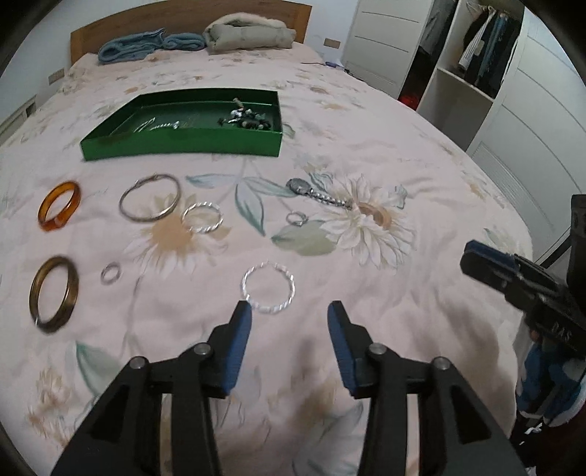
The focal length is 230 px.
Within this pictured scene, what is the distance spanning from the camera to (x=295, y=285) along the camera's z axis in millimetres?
170

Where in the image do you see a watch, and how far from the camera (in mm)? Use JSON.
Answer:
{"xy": [323, 198], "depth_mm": 239}

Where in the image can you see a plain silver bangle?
[150, 197]

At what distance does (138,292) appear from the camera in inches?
5.50

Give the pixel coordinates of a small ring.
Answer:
(110, 273)

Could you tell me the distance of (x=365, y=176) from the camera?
28.0cm

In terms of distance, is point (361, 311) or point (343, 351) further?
point (361, 311)

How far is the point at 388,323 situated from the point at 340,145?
267 mm

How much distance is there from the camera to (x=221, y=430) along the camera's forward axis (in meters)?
0.099

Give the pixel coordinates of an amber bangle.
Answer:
(59, 206)

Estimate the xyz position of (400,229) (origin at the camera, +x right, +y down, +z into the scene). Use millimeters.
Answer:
(124, -19, 230)

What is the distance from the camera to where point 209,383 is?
6.2 centimetres

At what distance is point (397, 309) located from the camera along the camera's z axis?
6.90 inches

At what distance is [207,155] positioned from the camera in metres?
0.248

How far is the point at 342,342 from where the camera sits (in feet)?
0.290

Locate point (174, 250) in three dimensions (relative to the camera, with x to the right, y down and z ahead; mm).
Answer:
(-95, 3, 167)

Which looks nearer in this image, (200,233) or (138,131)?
(200,233)

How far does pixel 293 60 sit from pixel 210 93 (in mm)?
985

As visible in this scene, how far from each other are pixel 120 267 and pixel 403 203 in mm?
319

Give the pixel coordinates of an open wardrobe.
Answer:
[473, 55]

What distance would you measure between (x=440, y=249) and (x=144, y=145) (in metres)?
0.394

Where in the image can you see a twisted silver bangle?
[268, 292]

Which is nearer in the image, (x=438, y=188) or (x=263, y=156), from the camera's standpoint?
(x=263, y=156)
